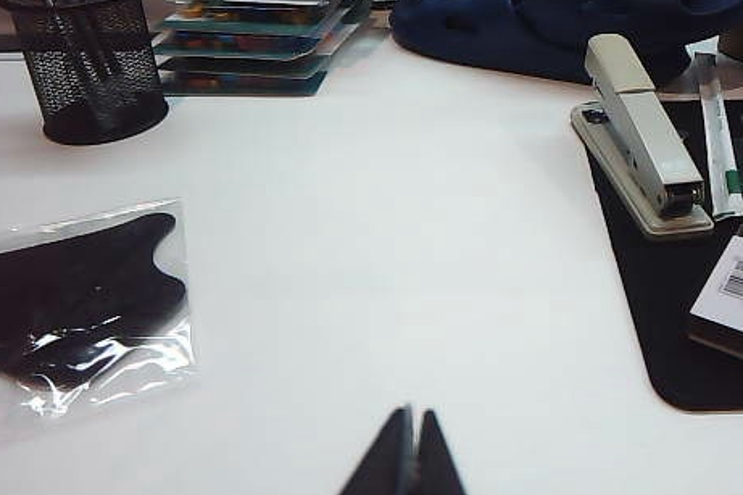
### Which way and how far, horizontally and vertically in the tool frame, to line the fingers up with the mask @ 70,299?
left: 7.8 in, then down: 6.8 in

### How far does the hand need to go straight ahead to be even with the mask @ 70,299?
~7.9 in

